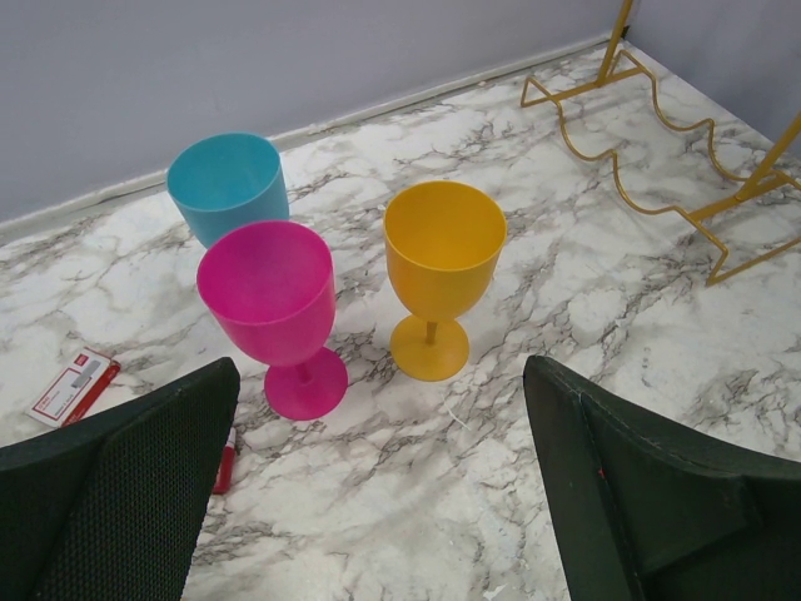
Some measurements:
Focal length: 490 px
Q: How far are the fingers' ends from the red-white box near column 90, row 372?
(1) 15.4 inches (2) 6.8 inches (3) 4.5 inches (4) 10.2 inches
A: 1
